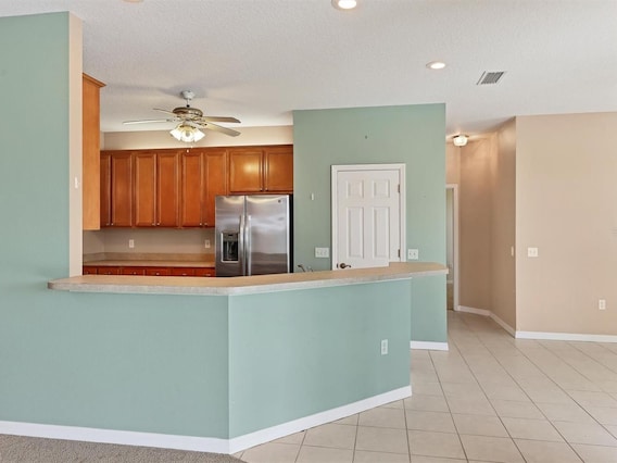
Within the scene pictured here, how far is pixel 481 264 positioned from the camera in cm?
695

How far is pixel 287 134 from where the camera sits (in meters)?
5.98

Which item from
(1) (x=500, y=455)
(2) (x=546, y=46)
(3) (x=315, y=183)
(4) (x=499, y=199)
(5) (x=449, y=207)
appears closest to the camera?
(1) (x=500, y=455)

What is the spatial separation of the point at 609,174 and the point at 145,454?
19.0ft

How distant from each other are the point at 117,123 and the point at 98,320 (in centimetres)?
394

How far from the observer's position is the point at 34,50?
9.43ft

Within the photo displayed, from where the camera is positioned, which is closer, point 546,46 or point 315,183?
point 546,46

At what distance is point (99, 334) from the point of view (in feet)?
8.94

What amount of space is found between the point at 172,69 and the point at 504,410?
3.95 m

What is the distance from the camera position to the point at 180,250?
6.32m

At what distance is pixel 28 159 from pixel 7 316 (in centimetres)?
107

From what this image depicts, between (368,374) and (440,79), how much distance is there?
2.78 m

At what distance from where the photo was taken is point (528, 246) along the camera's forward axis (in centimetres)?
549

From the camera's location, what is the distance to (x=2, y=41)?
290cm

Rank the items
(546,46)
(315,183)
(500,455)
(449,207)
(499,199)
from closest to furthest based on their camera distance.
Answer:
1. (500,455)
2. (546,46)
3. (315,183)
4. (499,199)
5. (449,207)

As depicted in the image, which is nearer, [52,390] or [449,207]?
[52,390]

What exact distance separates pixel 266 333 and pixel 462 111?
389 cm

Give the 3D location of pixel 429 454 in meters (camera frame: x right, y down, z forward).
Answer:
(0.74, 1.36, 2.62)

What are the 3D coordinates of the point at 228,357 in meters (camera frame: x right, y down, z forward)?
(-0.48, 0.76, 2.58)

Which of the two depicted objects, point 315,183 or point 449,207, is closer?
point 315,183

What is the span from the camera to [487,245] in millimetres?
6866

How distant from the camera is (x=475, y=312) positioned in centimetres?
708

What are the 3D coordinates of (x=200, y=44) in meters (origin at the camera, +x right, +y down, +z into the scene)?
(-0.84, -1.45, 3.30)
